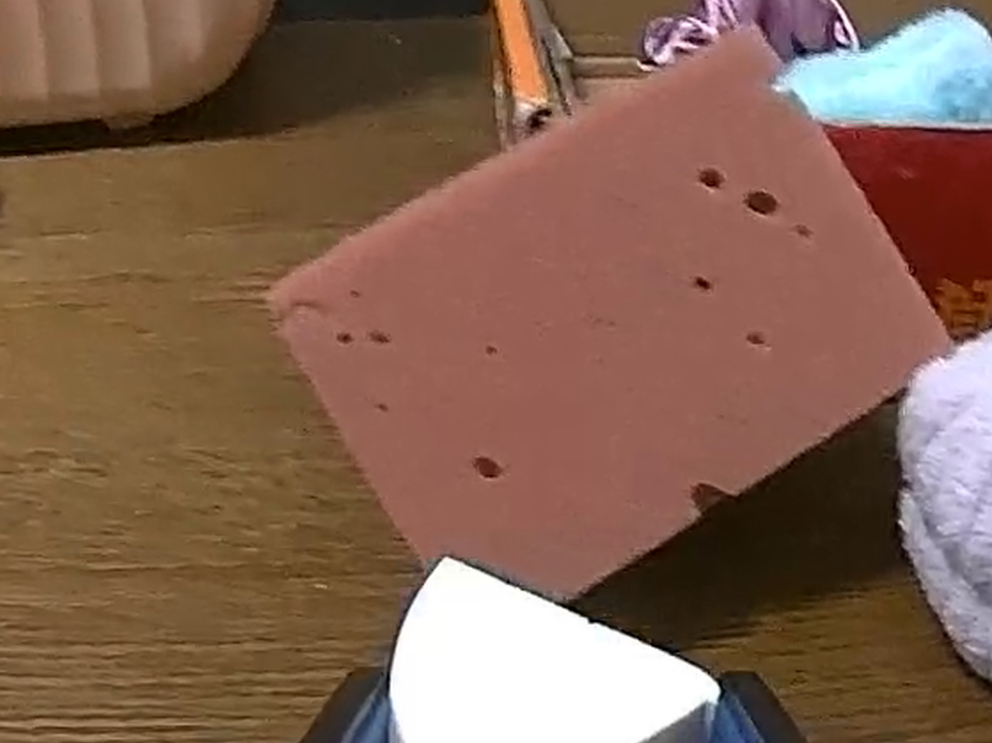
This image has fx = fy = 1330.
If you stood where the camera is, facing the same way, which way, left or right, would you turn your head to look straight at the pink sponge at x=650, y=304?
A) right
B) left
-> A
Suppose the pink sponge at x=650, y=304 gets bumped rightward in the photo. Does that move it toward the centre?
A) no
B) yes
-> A
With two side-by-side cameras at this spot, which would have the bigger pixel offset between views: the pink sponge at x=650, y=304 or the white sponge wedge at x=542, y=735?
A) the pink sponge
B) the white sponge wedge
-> B
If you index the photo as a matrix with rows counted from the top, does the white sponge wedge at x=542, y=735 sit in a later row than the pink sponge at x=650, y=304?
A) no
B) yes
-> B
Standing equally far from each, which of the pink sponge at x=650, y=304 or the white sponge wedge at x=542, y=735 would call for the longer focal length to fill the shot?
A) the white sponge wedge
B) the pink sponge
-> A
